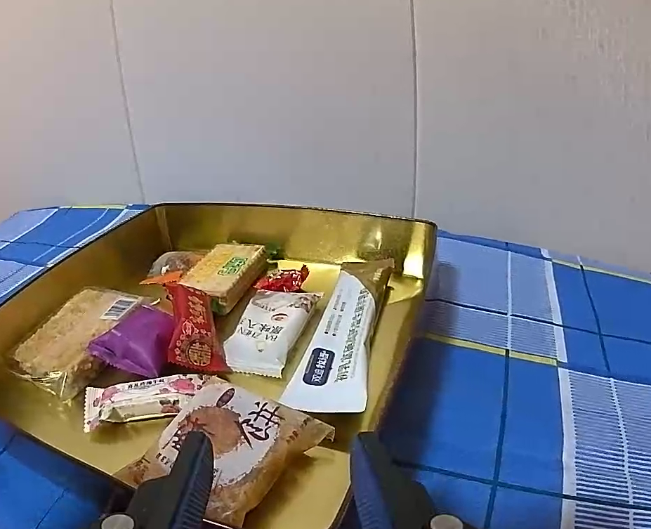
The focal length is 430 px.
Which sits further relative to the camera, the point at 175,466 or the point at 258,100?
the point at 258,100

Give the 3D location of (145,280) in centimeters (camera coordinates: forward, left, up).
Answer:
(34.3, 15.2, -1.1)

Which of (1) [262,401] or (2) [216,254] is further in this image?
(2) [216,254]

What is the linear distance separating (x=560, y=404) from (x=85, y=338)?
0.308 metres

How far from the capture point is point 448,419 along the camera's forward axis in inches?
8.55

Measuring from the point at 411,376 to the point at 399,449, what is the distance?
5.7 centimetres

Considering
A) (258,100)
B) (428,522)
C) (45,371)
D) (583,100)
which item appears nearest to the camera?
(428,522)

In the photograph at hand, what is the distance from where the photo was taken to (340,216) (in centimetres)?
35.9

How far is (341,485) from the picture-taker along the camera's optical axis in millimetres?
185

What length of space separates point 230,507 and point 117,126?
57.1 cm

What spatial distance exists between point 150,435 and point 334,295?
15.3 centimetres

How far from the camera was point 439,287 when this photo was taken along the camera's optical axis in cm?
34.1

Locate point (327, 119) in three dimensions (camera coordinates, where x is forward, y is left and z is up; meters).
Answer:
(0.467, -0.005, 0.164)

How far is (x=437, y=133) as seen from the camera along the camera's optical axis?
0.436 meters

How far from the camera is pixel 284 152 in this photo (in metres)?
0.501

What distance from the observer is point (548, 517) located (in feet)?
0.512

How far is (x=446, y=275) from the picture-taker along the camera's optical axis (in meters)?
0.360

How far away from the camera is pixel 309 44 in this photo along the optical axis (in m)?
0.433

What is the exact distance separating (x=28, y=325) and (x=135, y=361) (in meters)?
0.117

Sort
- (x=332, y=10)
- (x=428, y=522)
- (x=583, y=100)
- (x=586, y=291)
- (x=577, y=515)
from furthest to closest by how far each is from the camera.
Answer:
(x=332, y=10)
(x=583, y=100)
(x=586, y=291)
(x=577, y=515)
(x=428, y=522)

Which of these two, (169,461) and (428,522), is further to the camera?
(169,461)

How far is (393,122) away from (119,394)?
0.375 meters

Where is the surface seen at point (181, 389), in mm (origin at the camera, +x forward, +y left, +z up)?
(219, 78, -67)
